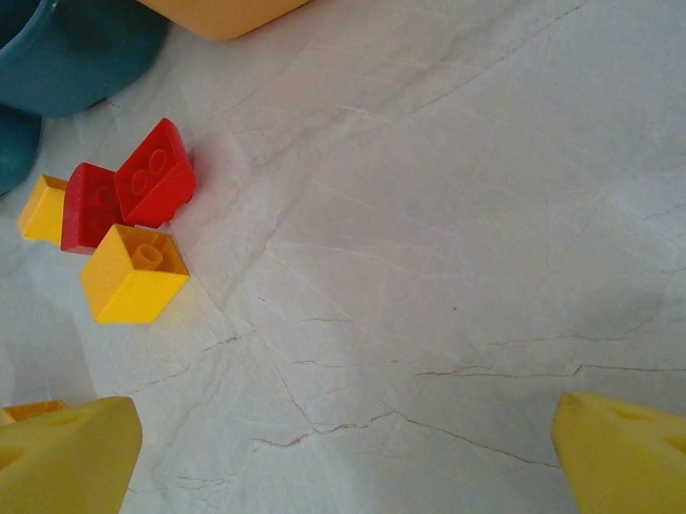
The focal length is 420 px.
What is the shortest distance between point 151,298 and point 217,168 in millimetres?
73

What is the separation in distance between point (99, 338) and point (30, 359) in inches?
3.51

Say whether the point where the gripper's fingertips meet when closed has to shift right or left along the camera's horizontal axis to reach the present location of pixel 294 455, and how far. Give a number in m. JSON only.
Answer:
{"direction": "left", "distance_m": 0.019}

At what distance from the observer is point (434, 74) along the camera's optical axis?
6.20 inches

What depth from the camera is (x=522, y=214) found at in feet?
0.44

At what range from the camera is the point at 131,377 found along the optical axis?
231 mm

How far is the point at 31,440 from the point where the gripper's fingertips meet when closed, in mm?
58

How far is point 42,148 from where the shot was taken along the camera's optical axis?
0.33 metres

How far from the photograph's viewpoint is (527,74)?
13.9 centimetres

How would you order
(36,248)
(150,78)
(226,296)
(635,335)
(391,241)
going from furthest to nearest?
(36,248) > (150,78) > (226,296) > (391,241) > (635,335)

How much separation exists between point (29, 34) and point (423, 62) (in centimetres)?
19.6

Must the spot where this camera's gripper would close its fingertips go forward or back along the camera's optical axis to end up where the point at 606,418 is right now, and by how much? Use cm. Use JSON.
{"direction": "back", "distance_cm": 1.7}

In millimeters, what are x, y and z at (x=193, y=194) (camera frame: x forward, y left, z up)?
(223, 77, 34)

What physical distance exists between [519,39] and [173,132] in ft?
0.51

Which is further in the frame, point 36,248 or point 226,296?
point 36,248

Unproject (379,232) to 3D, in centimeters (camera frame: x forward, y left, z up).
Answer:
(16.1, -1.6, 1.0)

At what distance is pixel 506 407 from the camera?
12.9 cm

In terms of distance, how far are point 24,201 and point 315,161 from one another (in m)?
0.29

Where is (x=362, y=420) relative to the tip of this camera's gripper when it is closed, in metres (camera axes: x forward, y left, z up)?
(0.061, -0.008, -0.024)

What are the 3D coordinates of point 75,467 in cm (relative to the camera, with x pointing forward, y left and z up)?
(7.3, 4.6, -3.6)

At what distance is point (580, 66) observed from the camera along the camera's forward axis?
13.1cm

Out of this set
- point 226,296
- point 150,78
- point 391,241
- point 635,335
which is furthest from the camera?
point 150,78

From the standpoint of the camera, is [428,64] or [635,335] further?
[428,64]

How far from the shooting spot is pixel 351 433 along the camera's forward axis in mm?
156

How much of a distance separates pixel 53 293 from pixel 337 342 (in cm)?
23.7

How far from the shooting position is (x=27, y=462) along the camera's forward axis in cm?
6.4

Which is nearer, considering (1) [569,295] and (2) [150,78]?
(1) [569,295]
